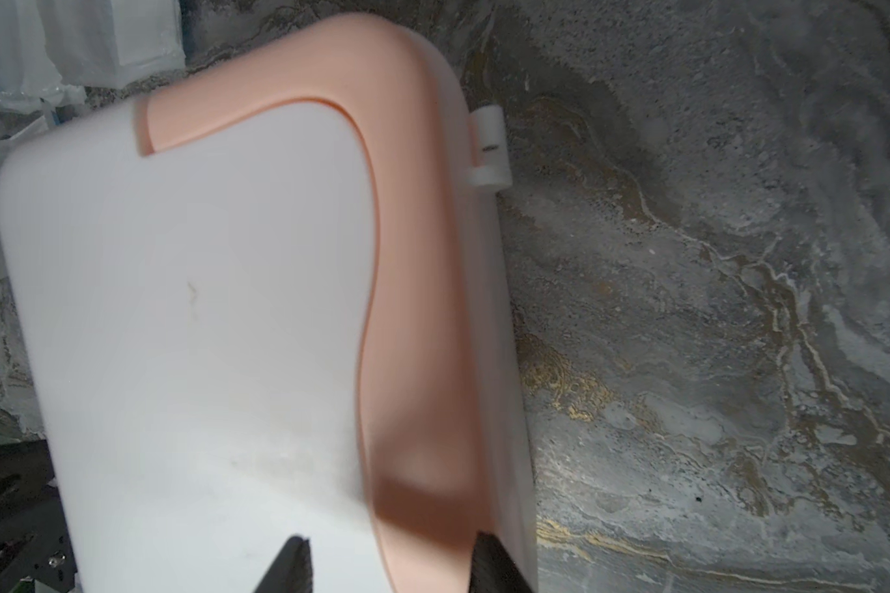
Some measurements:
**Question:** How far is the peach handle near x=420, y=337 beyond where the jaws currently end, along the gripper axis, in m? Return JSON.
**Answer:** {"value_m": 0.03}

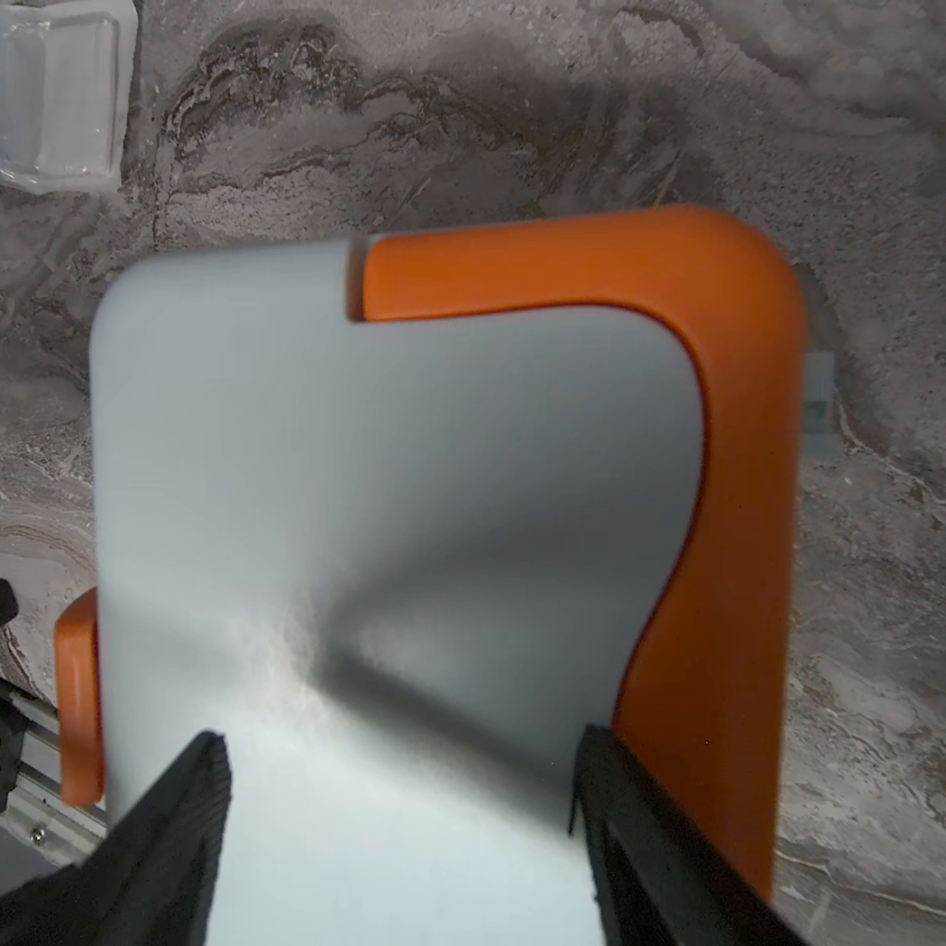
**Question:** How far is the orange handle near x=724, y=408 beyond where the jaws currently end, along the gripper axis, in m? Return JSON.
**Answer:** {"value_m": 0.02}

